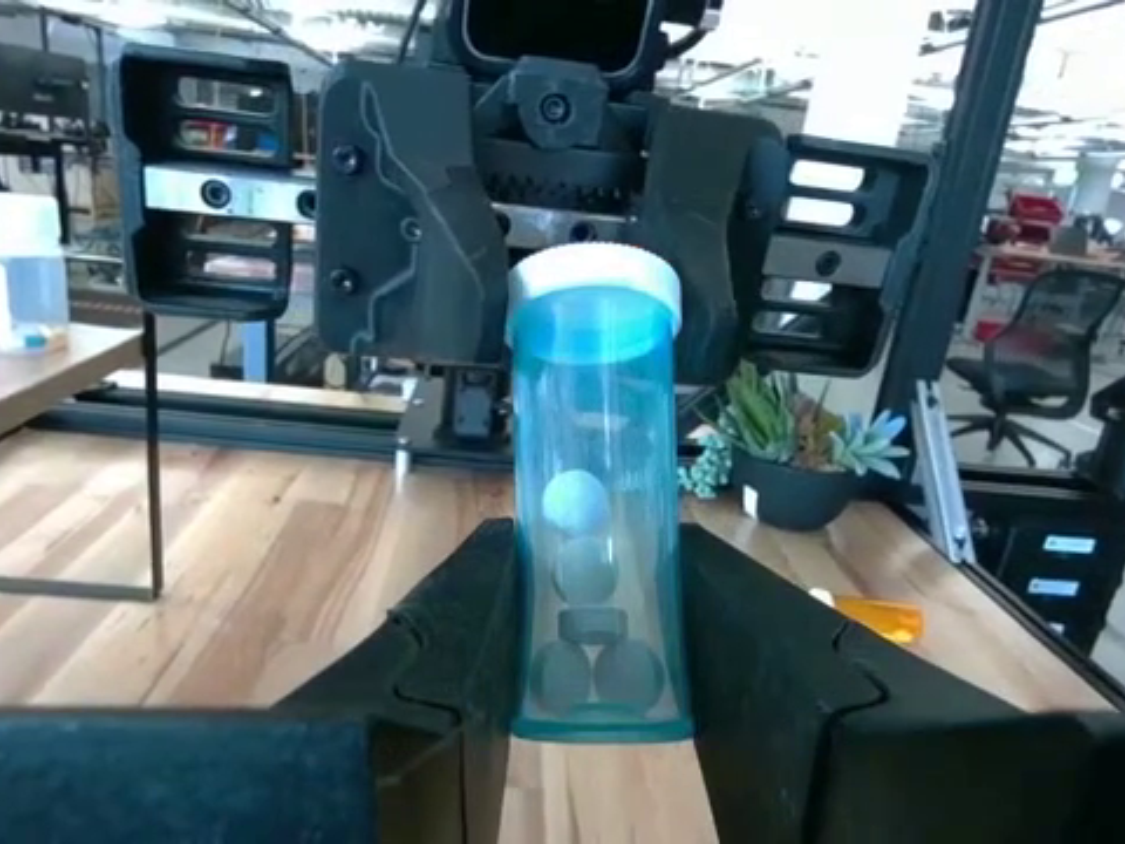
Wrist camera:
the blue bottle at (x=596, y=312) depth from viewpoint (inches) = 4.0
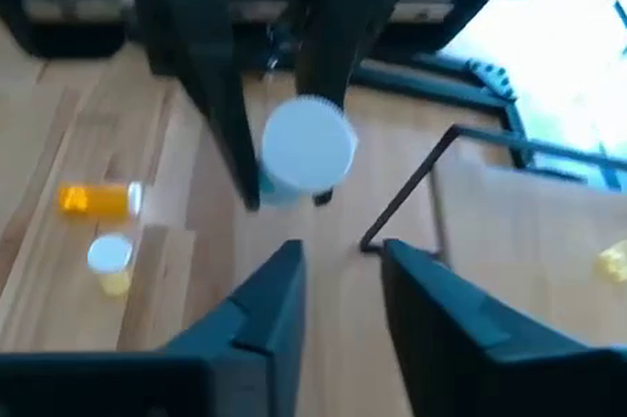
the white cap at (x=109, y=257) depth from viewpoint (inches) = 12.0
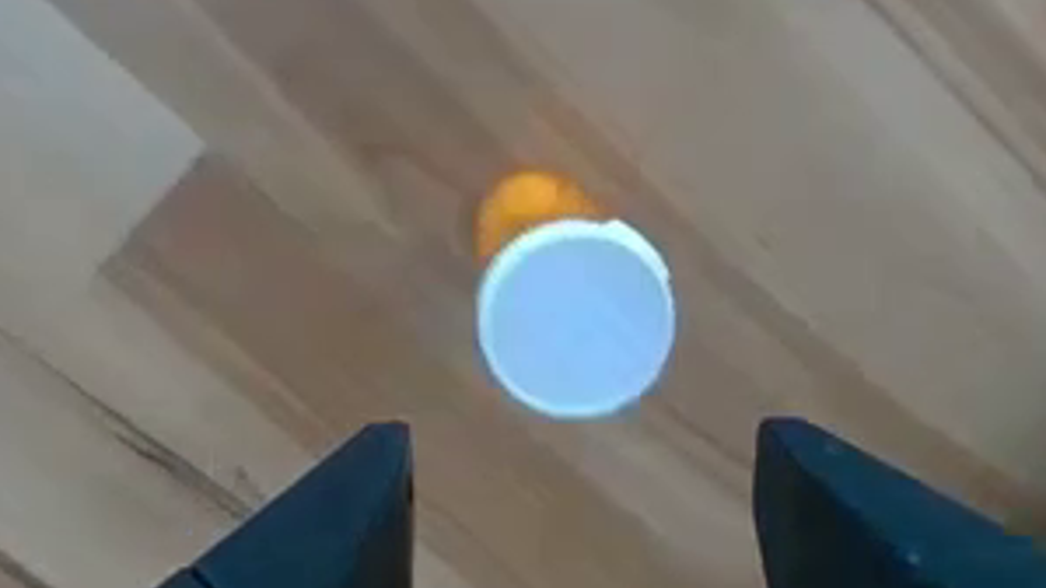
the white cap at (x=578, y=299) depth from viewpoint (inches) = 5.8
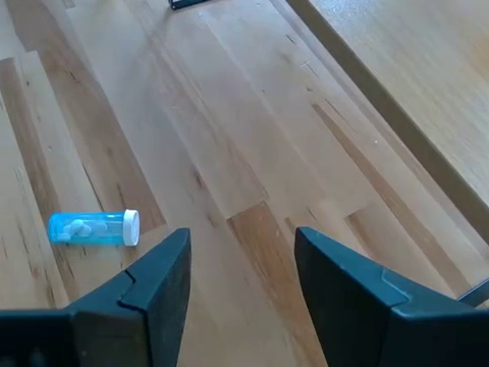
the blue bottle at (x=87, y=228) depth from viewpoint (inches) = 9.6
